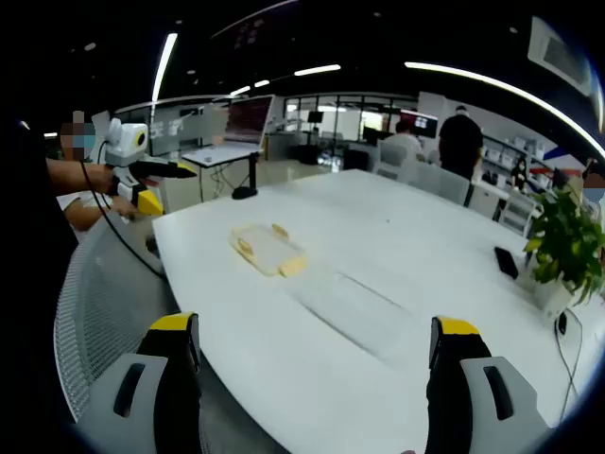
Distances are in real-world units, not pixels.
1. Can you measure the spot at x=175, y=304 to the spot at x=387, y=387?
364 mm
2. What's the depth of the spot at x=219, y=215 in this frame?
559 mm
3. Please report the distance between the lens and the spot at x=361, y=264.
404 mm
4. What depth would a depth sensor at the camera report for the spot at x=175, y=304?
287 mm
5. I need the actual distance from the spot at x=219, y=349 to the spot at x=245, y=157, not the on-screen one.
679 mm
